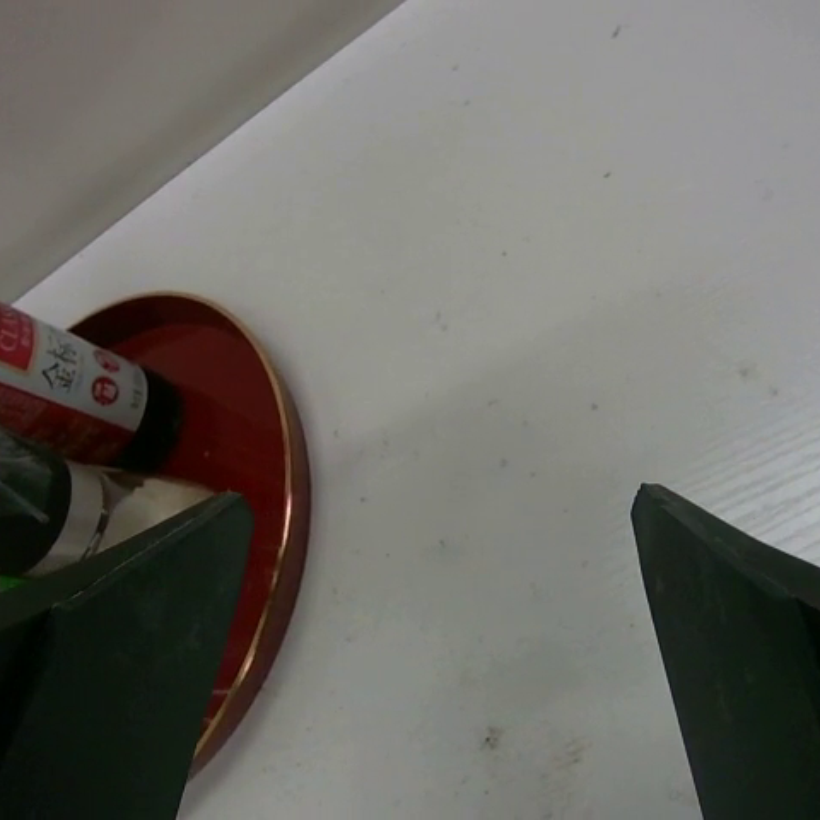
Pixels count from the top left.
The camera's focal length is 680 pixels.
Input: Is the red plate at pixel <241, 443> positioned less than 0.099 meters from the arm's fingertips?
a. Yes b. No
Output: b
